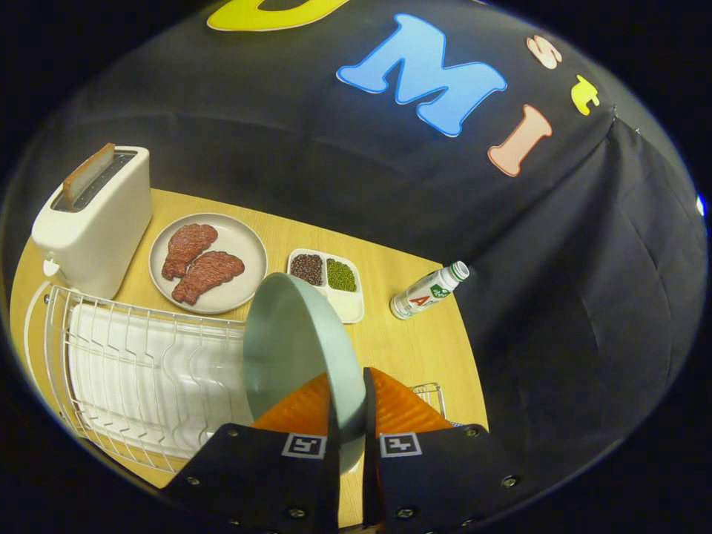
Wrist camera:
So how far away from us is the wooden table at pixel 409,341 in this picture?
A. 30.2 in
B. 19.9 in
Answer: B
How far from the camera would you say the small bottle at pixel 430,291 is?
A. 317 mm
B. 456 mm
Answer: B
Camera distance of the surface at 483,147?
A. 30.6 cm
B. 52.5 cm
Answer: B
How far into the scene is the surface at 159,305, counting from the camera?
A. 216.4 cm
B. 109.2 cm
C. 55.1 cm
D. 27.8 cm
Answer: D
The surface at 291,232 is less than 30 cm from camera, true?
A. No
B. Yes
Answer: A
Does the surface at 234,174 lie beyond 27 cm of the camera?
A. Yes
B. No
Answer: A
